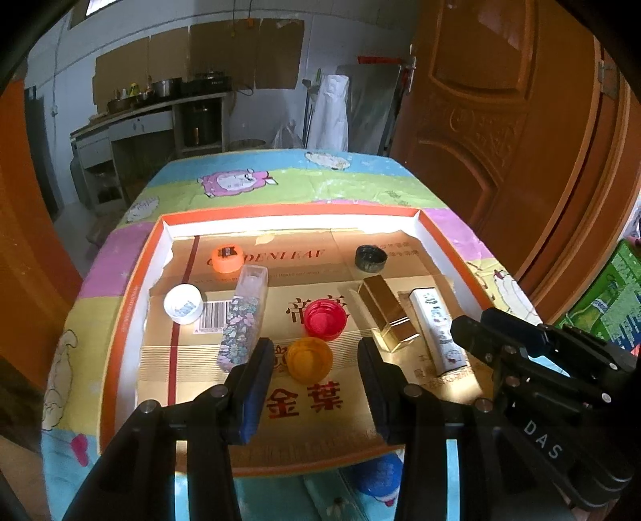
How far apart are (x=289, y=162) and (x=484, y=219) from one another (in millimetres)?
540

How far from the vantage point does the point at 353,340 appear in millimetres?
177

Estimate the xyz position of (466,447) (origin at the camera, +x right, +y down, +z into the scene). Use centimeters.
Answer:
(4.9, 5.5, 5.5)

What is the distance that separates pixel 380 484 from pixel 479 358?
0.300 feet

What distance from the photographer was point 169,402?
0.418ft

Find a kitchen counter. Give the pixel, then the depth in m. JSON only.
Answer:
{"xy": [152, 116], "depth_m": 1.003}

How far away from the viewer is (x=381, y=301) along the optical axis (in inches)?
7.16

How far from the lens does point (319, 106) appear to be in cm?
115.9

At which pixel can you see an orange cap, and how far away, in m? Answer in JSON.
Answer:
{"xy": [226, 259], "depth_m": 0.205}

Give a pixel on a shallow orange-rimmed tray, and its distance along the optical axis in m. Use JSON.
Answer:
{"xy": [132, 305], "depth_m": 0.151}

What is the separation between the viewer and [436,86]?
607 mm

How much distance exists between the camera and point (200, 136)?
129.2 cm

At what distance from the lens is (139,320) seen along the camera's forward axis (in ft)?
0.51

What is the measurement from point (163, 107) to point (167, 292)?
1.59 m

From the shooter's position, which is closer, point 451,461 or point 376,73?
point 451,461

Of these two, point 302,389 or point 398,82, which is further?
point 398,82

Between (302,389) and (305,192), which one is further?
(305,192)

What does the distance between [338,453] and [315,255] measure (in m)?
0.17

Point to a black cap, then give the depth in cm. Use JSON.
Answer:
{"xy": [371, 259], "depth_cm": 22.4}

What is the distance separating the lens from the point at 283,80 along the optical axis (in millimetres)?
1469

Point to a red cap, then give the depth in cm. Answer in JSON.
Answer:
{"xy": [325, 319], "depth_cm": 17.8}

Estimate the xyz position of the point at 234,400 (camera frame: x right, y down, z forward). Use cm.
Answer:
(-2.9, 4.2, 7.5)

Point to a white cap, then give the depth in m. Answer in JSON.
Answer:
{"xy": [183, 303], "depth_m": 0.165}
